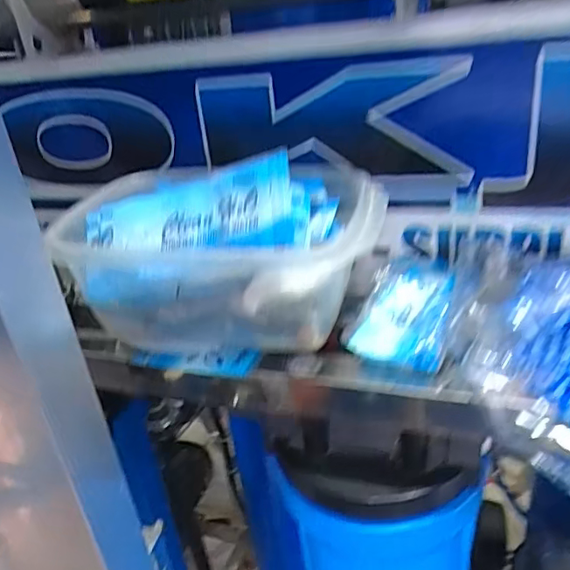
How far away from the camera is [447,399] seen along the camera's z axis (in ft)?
0.879

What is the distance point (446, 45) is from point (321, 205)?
106 millimetres

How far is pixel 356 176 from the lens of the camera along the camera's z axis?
0.325m

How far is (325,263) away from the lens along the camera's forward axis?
250mm

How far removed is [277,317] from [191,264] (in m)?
0.053

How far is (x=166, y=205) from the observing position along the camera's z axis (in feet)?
0.961

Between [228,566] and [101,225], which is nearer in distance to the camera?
[101,225]

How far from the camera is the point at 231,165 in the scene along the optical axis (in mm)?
276

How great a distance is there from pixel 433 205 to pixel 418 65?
84mm

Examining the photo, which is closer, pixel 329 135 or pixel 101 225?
pixel 101 225

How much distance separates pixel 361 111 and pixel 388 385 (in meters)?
0.167

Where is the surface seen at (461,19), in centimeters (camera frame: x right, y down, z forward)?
(9.1, -13.7, 29.0)

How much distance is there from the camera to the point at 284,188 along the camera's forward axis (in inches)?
10.43

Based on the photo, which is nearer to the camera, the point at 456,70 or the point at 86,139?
the point at 456,70

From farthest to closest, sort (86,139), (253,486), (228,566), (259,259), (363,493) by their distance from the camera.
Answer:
(228,566) > (253,486) > (86,139) > (363,493) > (259,259)

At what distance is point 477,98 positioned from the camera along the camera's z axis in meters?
0.320

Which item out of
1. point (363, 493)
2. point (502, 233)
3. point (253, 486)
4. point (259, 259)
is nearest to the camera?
point (259, 259)

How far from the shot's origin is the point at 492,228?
337 millimetres

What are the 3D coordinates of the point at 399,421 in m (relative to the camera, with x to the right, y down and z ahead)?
(0.058, 0.069, 0.280)

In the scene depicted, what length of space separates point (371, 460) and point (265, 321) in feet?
0.338

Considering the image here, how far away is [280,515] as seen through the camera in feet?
2.508

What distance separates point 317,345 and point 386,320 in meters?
0.039

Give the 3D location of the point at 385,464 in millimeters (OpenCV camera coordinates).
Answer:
(56, 100, 311)
